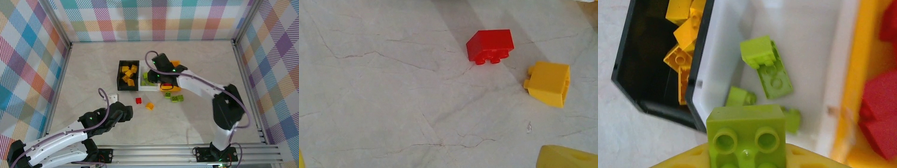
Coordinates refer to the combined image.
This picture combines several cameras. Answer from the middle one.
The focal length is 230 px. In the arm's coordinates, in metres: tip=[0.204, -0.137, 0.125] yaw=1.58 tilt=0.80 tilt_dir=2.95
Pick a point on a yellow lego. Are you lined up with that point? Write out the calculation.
Yellow lego: at (549, 82)
Going straight down, the gripper lands at: (393, 154)
Offset right in the image ≈ 0.139 m
Offset up in the image ≈ 0.060 m
Image right, in the arm's axes = (cos(yaw), sin(yaw)) = (cos(1.58), sin(1.58)) = (-0.009, 1.000)
Image up, in the arm's axes = (-sin(yaw), cos(yaw)) = (-1.000, -0.009)
Move = offset right · image right + offset up · image up = 0.139 · (-0.009, 1.000) + 0.060 · (-1.000, -0.009) = (-0.061, 0.138) m
New position = tip + move = (0.204, -0.137) + (-0.061, 0.138) = (0.143, 0.001) m
Length of the move = √((-0.061)² + 0.138²) = 0.151 m
Lined up (within 0.02 m)? 0.151 ≥ 0.02, so no
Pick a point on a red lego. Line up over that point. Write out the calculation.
Red lego: at (489, 46)
Going straight down, the gripper lands at: (393, 154)
Offset right in the image ≈ 0.079 m
Offset up in the image ≈ 0.089 m
Image right, in the arm's axes = (cos(yaw), sin(yaw)) = (cos(1.58), sin(1.58)) = (-0.009, 1.000)
Image up, in the arm's axes = (-sin(yaw), cos(yaw)) = (-1.000, -0.009)
Move = offset right · image right + offset up · image up = 0.079 · (-0.009, 1.000) + 0.089 · (-1.000, -0.009) = (-0.090, 0.078) m
New position = tip + move = (0.204, -0.137) + (-0.090, 0.078) = (0.114, -0.059) m
Length of the move = √((-0.090)² + 0.078²) = 0.119 m
Lined up before the move (within 0.02 m)? 0.119 ≥ 0.02, so no
